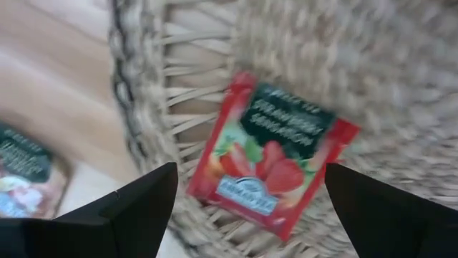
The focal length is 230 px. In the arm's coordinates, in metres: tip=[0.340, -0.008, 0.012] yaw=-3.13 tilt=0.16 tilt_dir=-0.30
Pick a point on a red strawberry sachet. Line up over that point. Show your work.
Red strawberry sachet: pixel (277, 138)
Spot straight below the gripper: (254, 156)
Gap right in the picture ≈ 0.012 m
Gap up in the picture ≈ 0.011 m
Picture right, in the arm's axes = (cos(yaw), sin(yaw)) = (cos(-3.13), sin(-3.13)) = (-1.000, -0.012)
Picture up, in the arm's axes = (-sin(yaw), cos(yaw)) = (0.012, -1.000)
Move = gap right × picture right + gap up × picture up = 0.012 × (-1.000, -0.012) + 0.011 × (0.012, -1.000) = (-0.012, -0.011) m
Goal = tip + move = (0.340, -0.008) + (-0.012, -0.011) = (0.328, -0.019) m
Length of the move = √((-0.012)² + (-0.011)²) = 0.016 m
Lined up before moving (within 0.02 m)? 0.016 < 0.02, so yes
